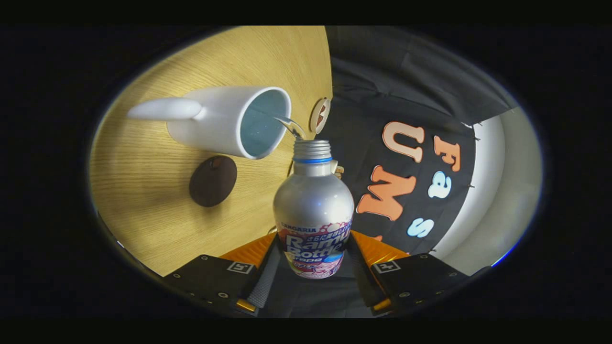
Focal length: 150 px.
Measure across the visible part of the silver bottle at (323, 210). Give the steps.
True size ≈ 6.3 cm
Edges: (273, 201), (352, 216)
Size in the image = √((352 − 273)² + (216 − 201)²) = 80 px
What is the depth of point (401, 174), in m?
0.763
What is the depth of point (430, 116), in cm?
71.8
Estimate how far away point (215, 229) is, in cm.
24.4
